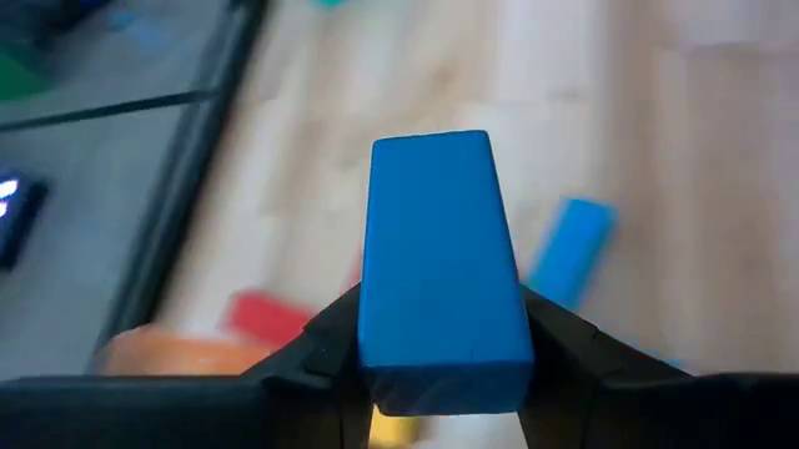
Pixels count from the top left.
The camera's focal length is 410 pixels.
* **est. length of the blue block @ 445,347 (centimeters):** 6.5
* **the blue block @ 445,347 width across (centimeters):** 3.0
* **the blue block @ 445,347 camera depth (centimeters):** 6.9
